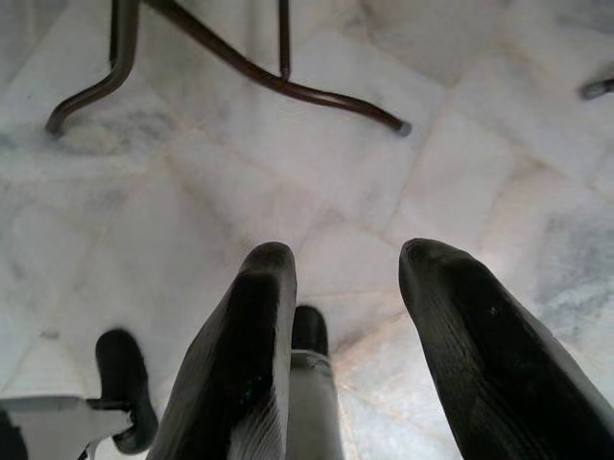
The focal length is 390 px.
- distance from camera to the point at [531, 149]: 68 centimetres.
- depth to the point at [558, 328]: 63 centimetres.
- the point at [438, 79] observed depth: 71 centimetres.
- the point at [555, 218] distance from viewpoint: 66 centimetres.
- d(the point at [438, 79], the point at [342, 183]): 27 centimetres.
- est. distance the point at [357, 163] to the point at [558, 328]: 43 centimetres.
